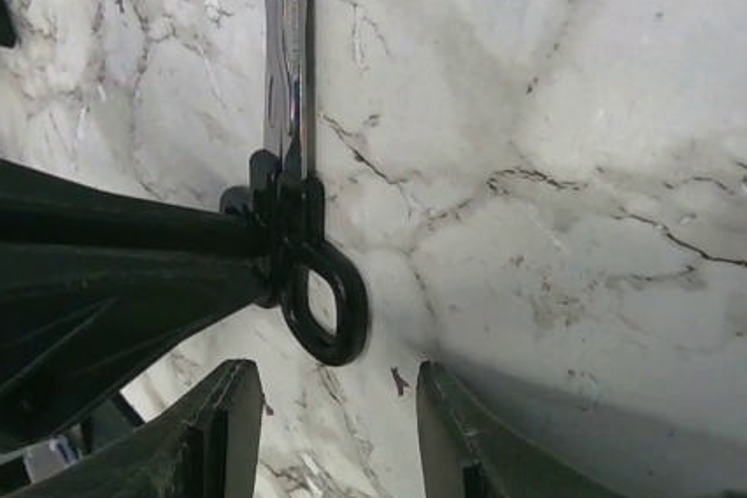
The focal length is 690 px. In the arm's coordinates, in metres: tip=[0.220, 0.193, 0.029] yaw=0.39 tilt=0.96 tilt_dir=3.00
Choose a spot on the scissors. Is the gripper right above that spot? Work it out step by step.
Scissors: pixel (284, 199)
Going straight down, the gripper lands at: (398, 350)
Offset right in the image ≈ -0.035 m
Offset up in the image ≈ 0.030 m
Image right, in the arm's axes = (cos(yaw), sin(yaw)) = (cos(0.39), sin(0.39)) = (0.925, 0.380)
Image up, in the arm's axes = (-sin(yaw), cos(yaw)) = (-0.380, 0.925)
Move = offset right × image right + offset up × image up = -0.035 × (0.925, 0.380) + 0.030 × (-0.380, 0.925) = (-0.044, 0.014) m
New position = tip + move = (0.220, 0.193) + (-0.044, 0.014) = (0.176, 0.207) m
Length of the move = √((-0.044)² + 0.014²) = 0.046 m
Lined up (within 0.02 m)? 0.046 ≥ 0.02, so no
